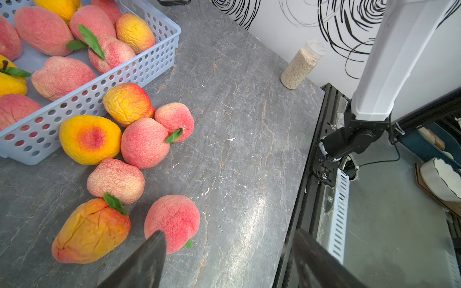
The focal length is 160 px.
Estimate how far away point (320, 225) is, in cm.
34.9
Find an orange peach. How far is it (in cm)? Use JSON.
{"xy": [90, 135], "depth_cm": 21.5}
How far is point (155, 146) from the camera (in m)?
0.240
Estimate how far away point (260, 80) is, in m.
0.496
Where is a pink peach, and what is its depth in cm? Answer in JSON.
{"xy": [173, 214], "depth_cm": 20.1}
